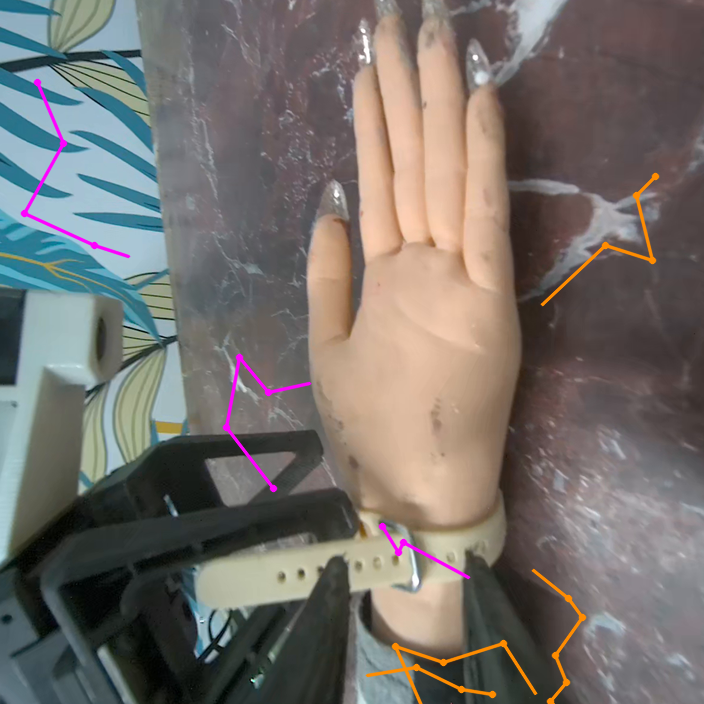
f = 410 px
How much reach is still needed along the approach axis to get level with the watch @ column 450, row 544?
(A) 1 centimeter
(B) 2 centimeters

(B)

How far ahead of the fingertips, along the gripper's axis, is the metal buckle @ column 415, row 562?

2 centimeters

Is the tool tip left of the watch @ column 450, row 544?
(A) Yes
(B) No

(A)

